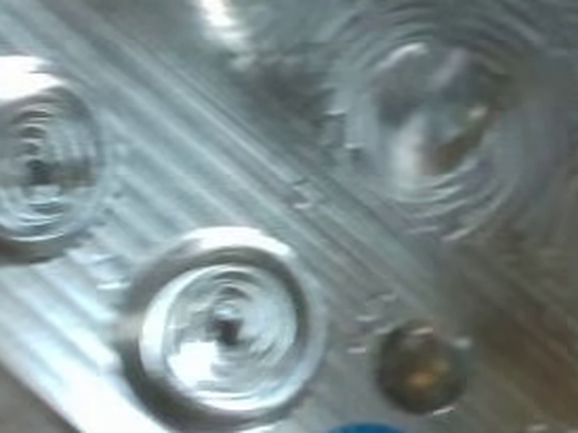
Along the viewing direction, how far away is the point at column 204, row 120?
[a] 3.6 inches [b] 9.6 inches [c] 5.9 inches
[b] 9.6 inches

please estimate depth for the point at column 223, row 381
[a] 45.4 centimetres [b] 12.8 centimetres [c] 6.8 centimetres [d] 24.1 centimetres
[d] 24.1 centimetres

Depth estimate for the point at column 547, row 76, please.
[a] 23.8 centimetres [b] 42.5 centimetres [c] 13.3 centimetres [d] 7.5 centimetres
[a] 23.8 centimetres

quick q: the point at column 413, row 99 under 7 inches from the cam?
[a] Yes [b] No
[b] No

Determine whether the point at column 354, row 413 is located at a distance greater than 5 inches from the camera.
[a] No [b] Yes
[b] Yes

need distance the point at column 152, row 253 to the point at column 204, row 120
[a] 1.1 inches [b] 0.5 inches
[a] 1.1 inches

